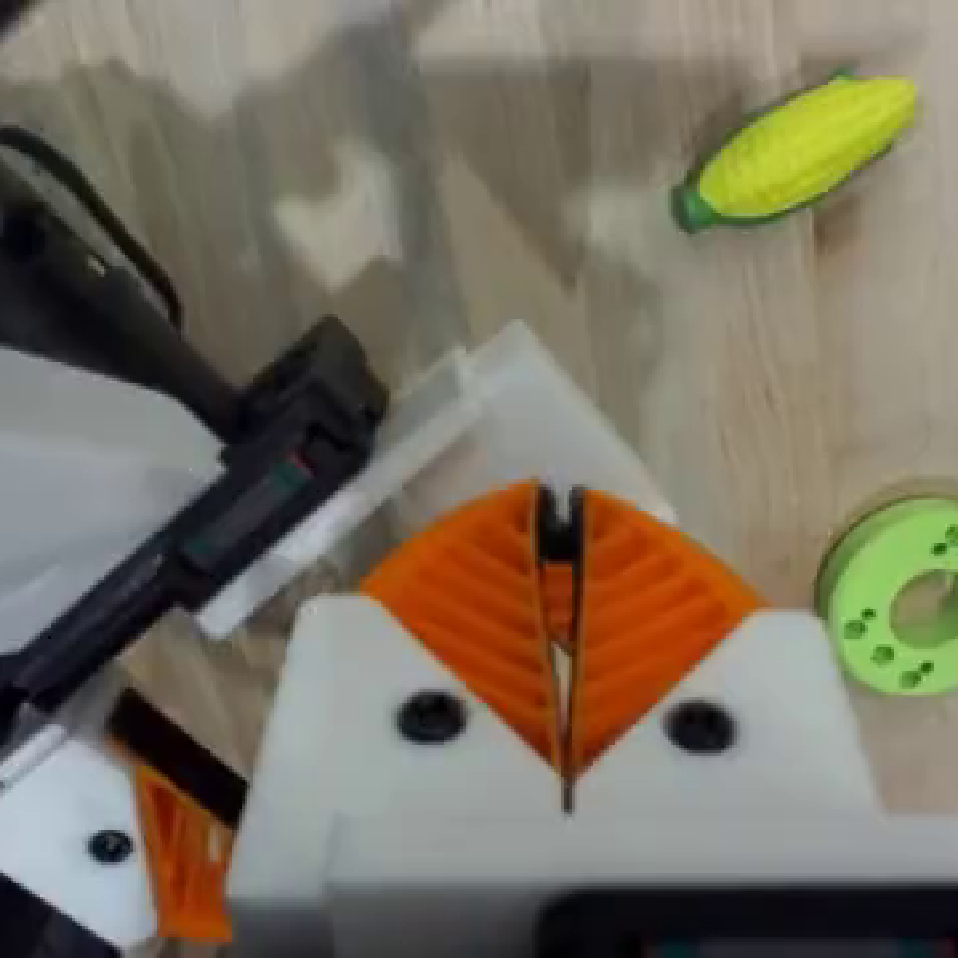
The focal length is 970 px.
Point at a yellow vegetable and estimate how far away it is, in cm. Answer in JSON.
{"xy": [797, 147], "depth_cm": 33.3}
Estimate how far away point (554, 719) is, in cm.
14.5
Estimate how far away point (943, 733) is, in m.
0.459
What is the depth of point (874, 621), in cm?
41.1
